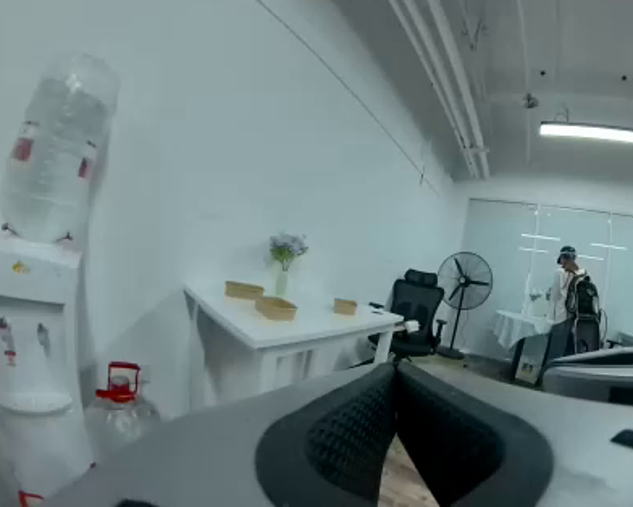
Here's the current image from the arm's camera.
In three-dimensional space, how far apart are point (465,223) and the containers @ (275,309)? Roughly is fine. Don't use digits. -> Three hundred sixty-two centimetres
